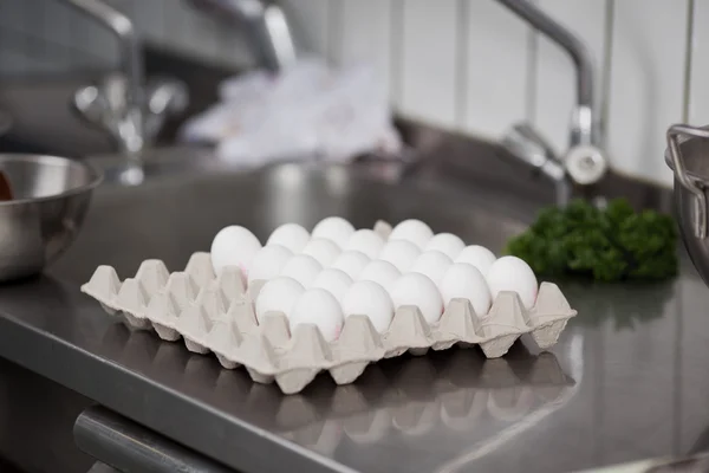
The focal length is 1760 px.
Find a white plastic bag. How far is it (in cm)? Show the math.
Position in the image: (299, 115)
Endpoints: (183, 127), (389, 110)
Span in the image = sqrt((389 - 183)^2 + (127 - 110)^2) = 207 px
Actual span: about 27.1 cm
Distance = focal length * actual span / span in the image = 1760 * 27.1 / 207 = 230.4 cm
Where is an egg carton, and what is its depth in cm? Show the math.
Position in the image: (305, 348)
Endpoints: (82, 291), (557, 337)
Span in the image = sqrt((557 - 82)^2 + (337 - 291)^2) = 477 px
Actual span: about 39.4 cm
Distance = focal length * actual span / span in the image = 1760 * 39.4 / 477 = 145.4 cm
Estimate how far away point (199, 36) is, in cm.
287.3
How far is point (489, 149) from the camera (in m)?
2.167
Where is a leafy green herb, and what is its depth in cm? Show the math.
Position in the image: (599, 243)
Endpoints: (511, 240), (676, 244)
Span in the image = sqrt((676 - 511)^2 + (244 - 240)^2) = 165 px
Actual span: about 16.1 cm
Distance = focal length * actual span / span in the image = 1760 * 16.1 / 165 = 171.7 cm
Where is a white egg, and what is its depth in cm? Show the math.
Position in the image: (318, 313)
Endpoints: (297, 302), (342, 325)
Span in the image = sqrt((342 - 297)^2 + (325 - 302)^2) = 51 px
Actual span: about 4.1 cm
Distance = focal length * actual span / span in the image = 1760 * 4.1 / 51 = 141.5 cm
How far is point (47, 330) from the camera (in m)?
1.544
